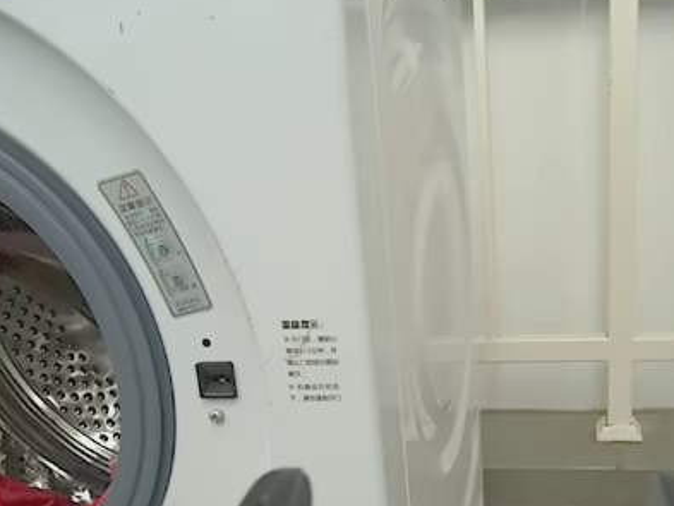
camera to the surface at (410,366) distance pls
approximately 53.4 cm
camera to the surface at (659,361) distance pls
approximately 136.8 cm
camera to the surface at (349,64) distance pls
approximately 43.4 cm
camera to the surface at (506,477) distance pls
approximately 129.5 cm
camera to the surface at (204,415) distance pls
approximately 50.1 cm
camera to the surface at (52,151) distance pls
approximately 49.7 cm
